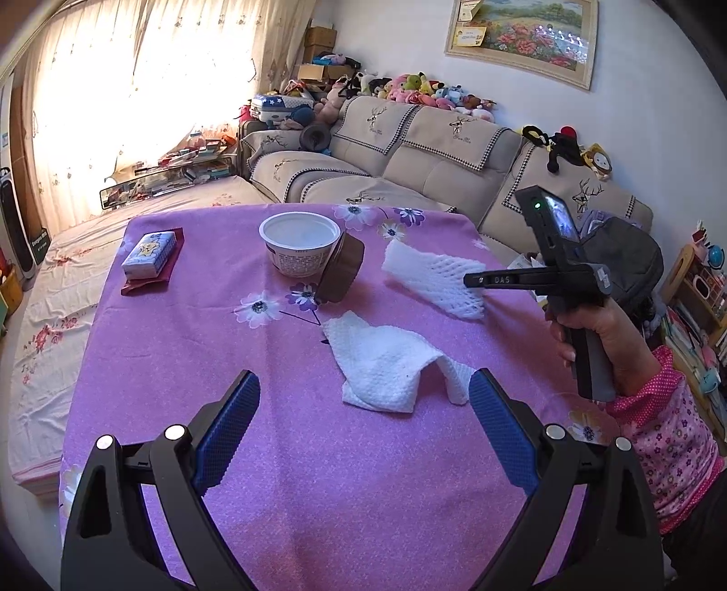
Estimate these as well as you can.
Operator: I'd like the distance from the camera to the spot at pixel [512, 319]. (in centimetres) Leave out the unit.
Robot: 33.0
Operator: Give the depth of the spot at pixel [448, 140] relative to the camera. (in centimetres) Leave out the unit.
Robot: 130.2
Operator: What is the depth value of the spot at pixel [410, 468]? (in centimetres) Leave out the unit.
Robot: 17.7
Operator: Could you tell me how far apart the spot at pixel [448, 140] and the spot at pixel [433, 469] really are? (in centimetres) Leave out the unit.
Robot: 156.6
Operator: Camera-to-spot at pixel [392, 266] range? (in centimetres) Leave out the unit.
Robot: 33.2
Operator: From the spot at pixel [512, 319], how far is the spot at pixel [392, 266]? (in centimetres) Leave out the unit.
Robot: 17.5
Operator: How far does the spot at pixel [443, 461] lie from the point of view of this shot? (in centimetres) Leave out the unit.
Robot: 18.3
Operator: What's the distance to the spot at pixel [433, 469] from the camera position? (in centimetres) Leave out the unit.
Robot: 17.7
